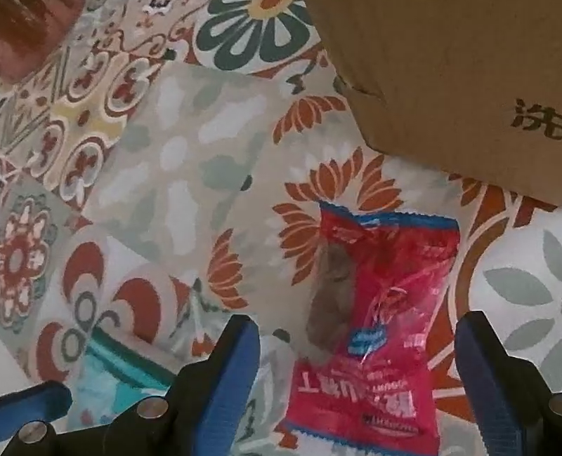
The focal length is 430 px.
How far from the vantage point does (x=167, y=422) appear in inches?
3.11

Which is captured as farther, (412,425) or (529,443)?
(412,425)

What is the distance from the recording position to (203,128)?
8.10 inches

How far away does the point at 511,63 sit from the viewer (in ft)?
0.245

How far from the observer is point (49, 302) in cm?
21.9

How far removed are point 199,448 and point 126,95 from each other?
0.722ft

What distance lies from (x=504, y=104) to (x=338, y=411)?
0.344 feet

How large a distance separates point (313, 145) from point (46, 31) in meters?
0.275

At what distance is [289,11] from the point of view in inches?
8.27

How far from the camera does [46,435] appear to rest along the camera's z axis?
7.5 centimetres

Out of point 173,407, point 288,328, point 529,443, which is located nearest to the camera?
point 529,443

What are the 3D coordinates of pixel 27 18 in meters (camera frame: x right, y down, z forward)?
(-0.216, -0.164, 0.280)

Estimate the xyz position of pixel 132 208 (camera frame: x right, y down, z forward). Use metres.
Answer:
(-0.075, -0.009, 0.210)

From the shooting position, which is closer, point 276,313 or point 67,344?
point 276,313

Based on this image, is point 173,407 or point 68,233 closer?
point 173,407

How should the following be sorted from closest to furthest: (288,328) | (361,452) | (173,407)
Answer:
(173,407)
(361,452)
(288,328)

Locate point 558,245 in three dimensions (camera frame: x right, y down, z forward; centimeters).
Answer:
(9.5, 0.7, 12.7)

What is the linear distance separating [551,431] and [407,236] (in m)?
0.072

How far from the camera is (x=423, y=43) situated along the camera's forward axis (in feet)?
0.277

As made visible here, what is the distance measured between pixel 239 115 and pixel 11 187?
19.4cm

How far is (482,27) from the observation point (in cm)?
7.0

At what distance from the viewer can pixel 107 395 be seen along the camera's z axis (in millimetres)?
150

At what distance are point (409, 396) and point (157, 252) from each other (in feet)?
0.422
